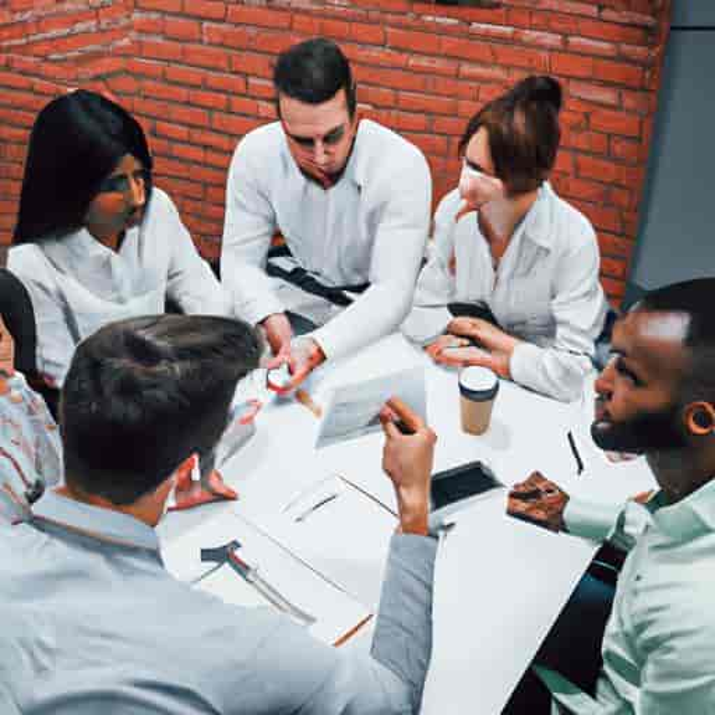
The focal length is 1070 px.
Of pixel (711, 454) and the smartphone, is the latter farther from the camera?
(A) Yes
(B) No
A
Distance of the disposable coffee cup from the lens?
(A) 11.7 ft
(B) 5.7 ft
B
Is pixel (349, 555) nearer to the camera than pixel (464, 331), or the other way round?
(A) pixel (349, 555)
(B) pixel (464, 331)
A
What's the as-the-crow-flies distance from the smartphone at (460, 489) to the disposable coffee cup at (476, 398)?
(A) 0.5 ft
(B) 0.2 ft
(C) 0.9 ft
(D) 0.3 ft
A
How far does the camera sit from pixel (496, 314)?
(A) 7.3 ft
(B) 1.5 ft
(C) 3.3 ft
A
